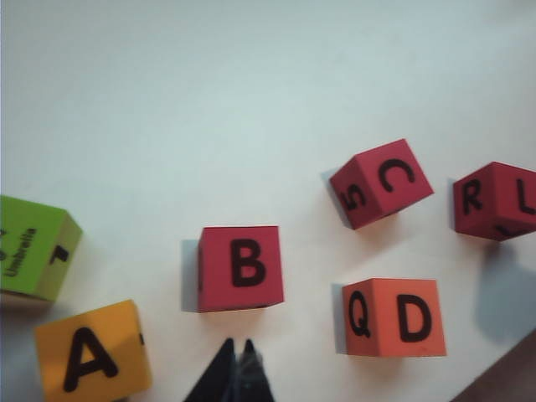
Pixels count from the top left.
Prompt: If the hand keeps moving straight where it points, how far until the fingertips are level with the yellow cube at pixel (x=92, y=355)? Answer in inches.
Response: 2.9

Prompt: How should I move, left or right, to get my gripper in line with the lime-green block at pixel (x=39, y=236)?
Response: left

Prompt: Please give the horizontal and the vertical move that line up the jaws with the yellow cube at pixel (x=92, y=355). Answer in inches. Use signs: + is right and down.
Response: (-3.5, 3.6)

Prompt: By how much should the gripper move forward to bring its tips level with the lime-green block at pixel (x=39, y=236)? Answer in inches.
Response: 4.5

